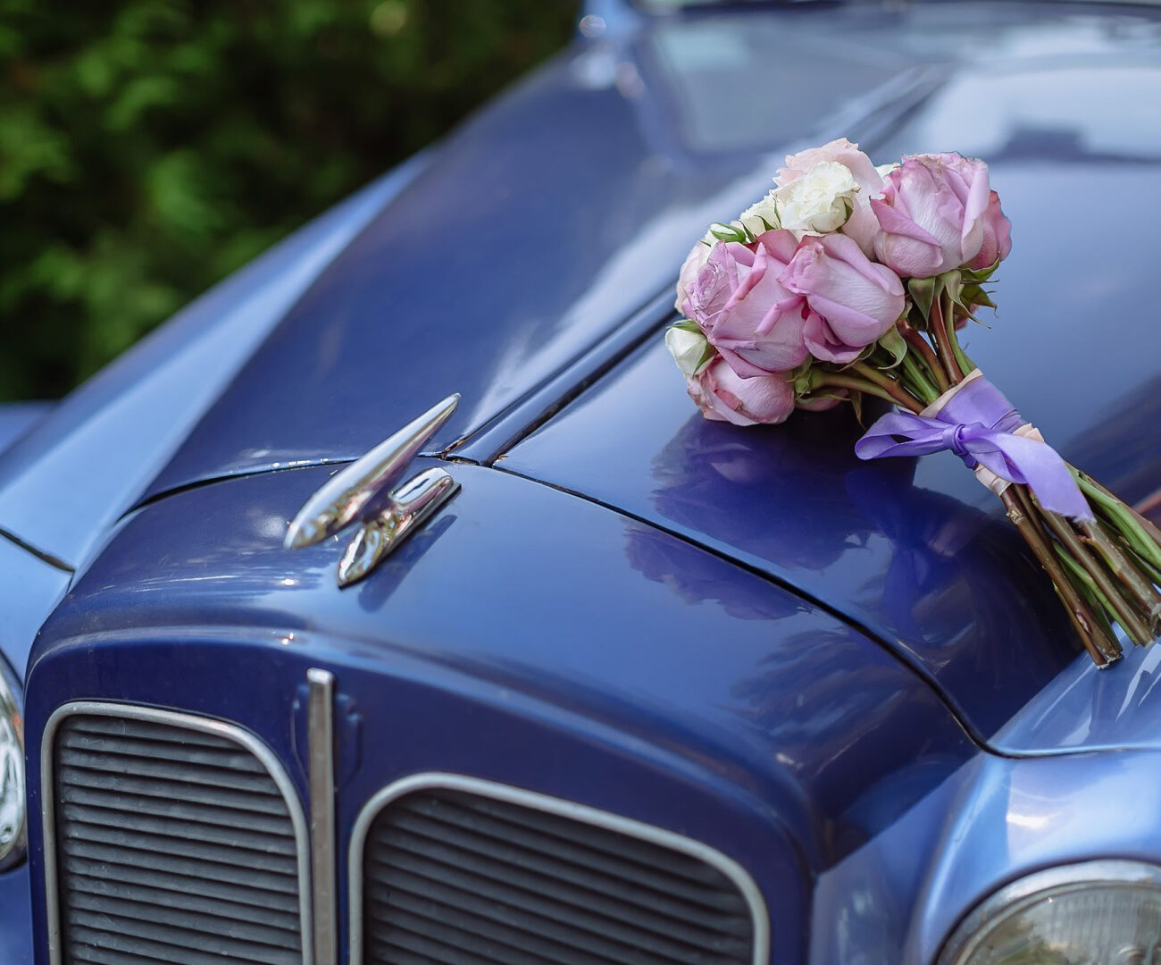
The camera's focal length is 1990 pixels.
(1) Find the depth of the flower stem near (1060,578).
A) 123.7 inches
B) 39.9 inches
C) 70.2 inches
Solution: B)
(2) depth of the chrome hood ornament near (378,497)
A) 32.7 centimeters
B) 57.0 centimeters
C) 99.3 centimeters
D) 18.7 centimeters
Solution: C)
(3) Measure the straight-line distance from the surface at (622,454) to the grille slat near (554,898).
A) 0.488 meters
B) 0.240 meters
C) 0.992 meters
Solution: B)
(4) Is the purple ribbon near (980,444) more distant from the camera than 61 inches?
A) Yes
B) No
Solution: B)
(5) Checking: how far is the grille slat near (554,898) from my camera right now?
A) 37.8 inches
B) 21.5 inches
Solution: A)
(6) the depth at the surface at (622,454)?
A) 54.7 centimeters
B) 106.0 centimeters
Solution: B)
